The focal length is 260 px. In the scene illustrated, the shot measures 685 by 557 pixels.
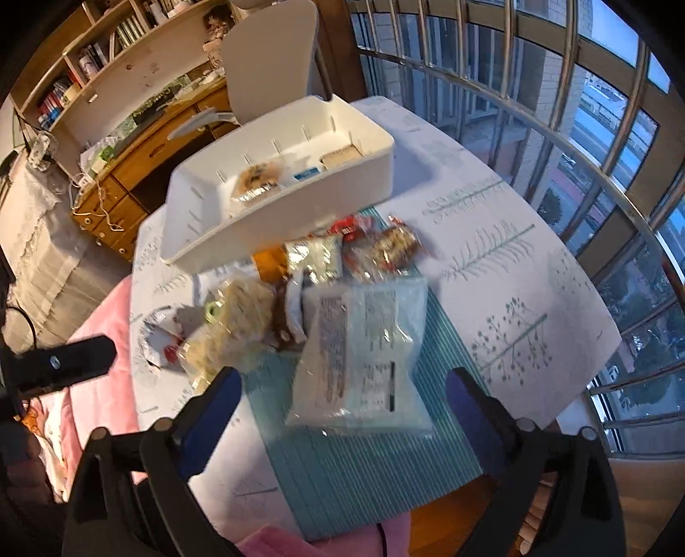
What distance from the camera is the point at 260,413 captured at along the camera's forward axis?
0.815ft

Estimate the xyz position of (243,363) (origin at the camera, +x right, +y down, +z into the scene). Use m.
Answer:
(-0.108, 0.075, 0.262)

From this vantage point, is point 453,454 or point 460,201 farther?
point 460,201

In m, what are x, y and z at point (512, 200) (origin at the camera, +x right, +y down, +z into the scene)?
(0.236, -0.131, 0.294)

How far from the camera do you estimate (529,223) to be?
0.28 metres

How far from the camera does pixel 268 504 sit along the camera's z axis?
20.3 centimetres

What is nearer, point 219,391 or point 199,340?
point 219,391

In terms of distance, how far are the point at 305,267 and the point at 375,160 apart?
0.462 ft

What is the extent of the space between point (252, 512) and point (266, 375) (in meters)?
0.17

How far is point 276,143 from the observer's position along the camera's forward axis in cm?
41.0

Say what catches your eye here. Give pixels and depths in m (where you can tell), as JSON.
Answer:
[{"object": "wooden desk", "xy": [141, 171], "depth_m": 0.805}, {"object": "white chair", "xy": [269, 64]}, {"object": "clear packet", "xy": [364, 355]}, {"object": "teal striped runner", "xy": [364, 471], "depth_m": 0.205}, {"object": "round table", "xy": [513, 266], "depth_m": 0.257}]

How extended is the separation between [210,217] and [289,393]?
0.33 metres

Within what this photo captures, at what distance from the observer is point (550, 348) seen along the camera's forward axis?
8.32 inches

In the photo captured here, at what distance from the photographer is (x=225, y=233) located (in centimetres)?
26.5

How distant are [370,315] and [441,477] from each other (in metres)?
0.17

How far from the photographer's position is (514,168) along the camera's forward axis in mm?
1504

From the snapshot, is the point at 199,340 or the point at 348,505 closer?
the point at 348,505

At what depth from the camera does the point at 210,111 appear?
0.73 metres
